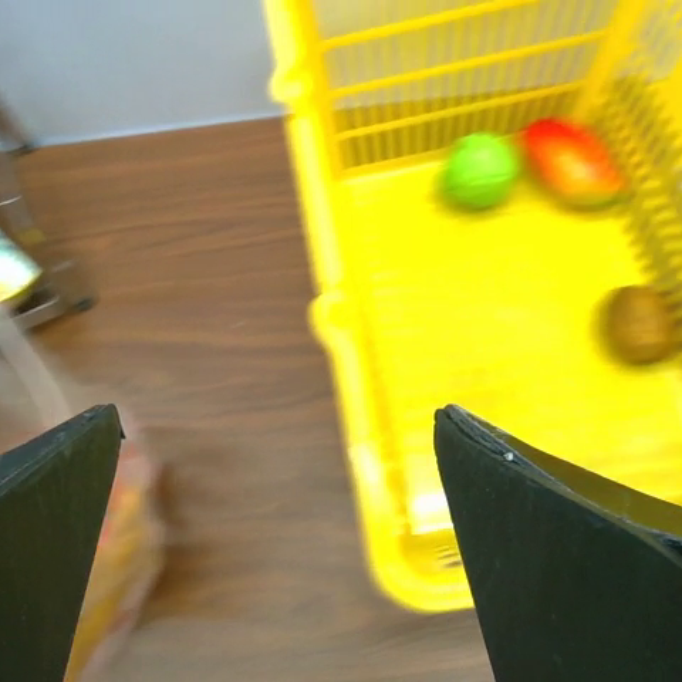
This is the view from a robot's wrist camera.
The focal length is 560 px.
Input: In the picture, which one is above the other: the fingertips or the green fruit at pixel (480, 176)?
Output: the green fruit at pixel (480, 176)
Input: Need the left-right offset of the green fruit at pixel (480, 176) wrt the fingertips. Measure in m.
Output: right by 0.188 m
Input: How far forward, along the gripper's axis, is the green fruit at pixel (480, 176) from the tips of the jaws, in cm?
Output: about 37.0 cm
